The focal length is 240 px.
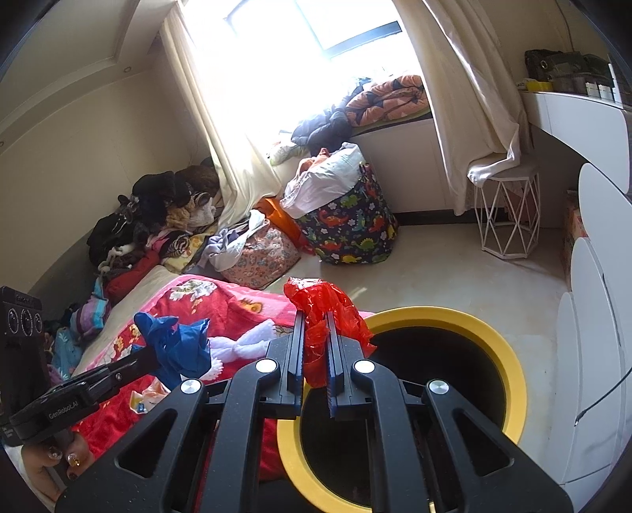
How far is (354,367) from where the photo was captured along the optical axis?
0.077 m

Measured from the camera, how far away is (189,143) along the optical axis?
2.221 meters

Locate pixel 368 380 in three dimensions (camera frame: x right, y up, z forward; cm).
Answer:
(1.8, -4.0, 7.2)

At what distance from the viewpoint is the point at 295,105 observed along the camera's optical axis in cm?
193.3

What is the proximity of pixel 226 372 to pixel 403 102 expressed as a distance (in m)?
1.359

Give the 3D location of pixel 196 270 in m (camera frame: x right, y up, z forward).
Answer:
(-0.876, -0.086, 1.647)

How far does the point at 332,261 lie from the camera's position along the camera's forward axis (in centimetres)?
141.6

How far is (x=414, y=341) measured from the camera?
29.6 cm

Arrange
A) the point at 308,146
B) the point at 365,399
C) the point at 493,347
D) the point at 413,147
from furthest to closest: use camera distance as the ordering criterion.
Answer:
the point at 308,146 → the point at 413,147 → the point at 493,347 → the point at 365,399

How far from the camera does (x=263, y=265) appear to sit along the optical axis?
5.011 ft

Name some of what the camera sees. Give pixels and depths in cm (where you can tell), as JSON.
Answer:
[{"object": "crumpled red plastic bag", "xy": [321, 303], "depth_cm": 12.5}, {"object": "white wire stool", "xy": [509, 213]}]

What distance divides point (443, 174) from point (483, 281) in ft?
2.043

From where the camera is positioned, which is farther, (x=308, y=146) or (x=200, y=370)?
(x=308, y=146)

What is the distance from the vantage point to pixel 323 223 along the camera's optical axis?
4.014ft

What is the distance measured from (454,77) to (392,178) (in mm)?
728

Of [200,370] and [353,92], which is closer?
[200,370]

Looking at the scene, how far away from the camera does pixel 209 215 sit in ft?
5.708

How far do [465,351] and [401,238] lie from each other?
1.222m
